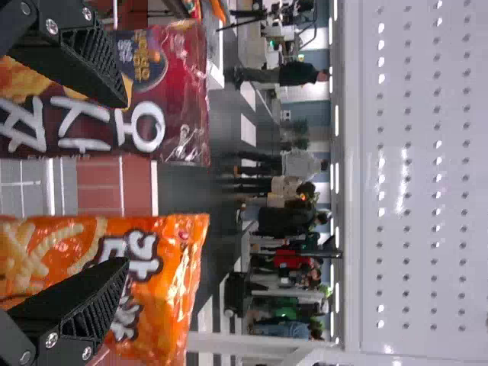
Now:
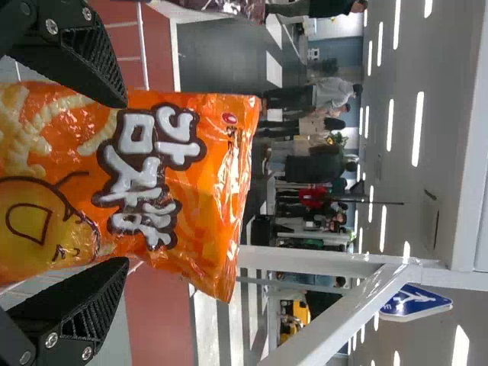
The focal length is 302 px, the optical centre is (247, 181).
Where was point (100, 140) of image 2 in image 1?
[84, 262]
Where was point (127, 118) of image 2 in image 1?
[106, 243]
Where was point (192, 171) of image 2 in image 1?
[152, 282]
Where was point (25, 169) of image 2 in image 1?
[27, 288]
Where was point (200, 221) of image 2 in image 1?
[157, 319]
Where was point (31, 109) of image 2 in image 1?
[35, 241]
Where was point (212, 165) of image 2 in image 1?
[167, 277]
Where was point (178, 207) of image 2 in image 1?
[140, 308]
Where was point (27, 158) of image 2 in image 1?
[29, 279]
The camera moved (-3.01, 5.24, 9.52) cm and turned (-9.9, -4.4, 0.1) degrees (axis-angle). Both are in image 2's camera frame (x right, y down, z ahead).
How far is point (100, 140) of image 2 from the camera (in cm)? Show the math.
Match in image 1: (84, 262)
Lens distortion: small
Without the rotation = (84, 262) rotated by (9.9, 4.4, -0.1) degrees = (117, 206)
Parallax in y = 206 - 140 = 66 px
Pixels from centre = 206 - 181 = 25 px
Depth = (focal length * move down - pixels from centre * move ahead) / parallax = (302 * 5.24 - 25 * 9.52) / 66 = (1582.48 - 238) / 66 = 1344.48 / 66 = 20.4 cm
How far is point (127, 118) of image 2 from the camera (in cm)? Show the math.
Match in image 1: (106, 243)
Lens distortion: small
Without the rotation = (106, 243) rotated by (9.9, 4.4, -0.1) degrees = (136, 189)
Parallax in y = 189 - 118 = 71 px
Pixels from centre = 189 - 181 = 8 px
Depth = (focal length * move down - pixels from centre * move ahead) / parallax = (302 * 5.24 - 8 * 9.52) / 71 = (1582.48 - 76.16) / 71 = 1506.32 / 71 = 21.2 cm
